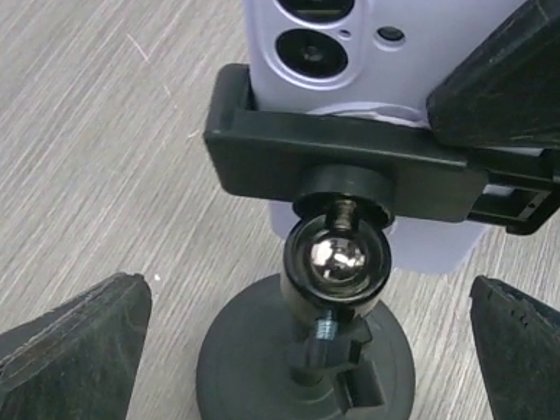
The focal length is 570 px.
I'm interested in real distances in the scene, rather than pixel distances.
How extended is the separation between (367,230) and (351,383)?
4.1 centimetres

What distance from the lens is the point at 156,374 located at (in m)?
0.297

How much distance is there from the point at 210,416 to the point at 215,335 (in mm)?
40

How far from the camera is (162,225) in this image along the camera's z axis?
334 millimetres

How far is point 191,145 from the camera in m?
0.357

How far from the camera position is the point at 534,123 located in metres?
0.113

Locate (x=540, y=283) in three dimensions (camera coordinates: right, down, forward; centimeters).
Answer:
(15.0, 4.2, 31.4)

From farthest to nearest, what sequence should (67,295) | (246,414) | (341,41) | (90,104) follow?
(90,104)
(67,295)
(246,414)
(341,41)

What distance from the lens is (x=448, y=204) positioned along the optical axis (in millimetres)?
146

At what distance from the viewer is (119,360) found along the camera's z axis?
129 millimetres

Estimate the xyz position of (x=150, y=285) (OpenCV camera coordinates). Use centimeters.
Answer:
(-7.1, 4.2, 31.8)

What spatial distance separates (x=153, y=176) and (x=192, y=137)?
0.114 feet

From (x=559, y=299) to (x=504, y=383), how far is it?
0.218 m

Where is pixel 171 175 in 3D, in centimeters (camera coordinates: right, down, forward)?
(-6.5, -2.1, 34.8)

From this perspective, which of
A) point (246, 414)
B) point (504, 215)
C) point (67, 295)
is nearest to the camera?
point (504, 215)

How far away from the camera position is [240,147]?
0.141 metres

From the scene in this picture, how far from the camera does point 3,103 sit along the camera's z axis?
373mm

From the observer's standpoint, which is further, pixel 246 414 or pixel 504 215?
pixel 246 414

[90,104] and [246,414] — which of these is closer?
[246,414]

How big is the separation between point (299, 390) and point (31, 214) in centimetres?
18.6

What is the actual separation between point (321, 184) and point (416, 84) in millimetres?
33

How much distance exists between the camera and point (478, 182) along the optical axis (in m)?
0.135

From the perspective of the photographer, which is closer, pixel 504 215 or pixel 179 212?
pixel 504 215
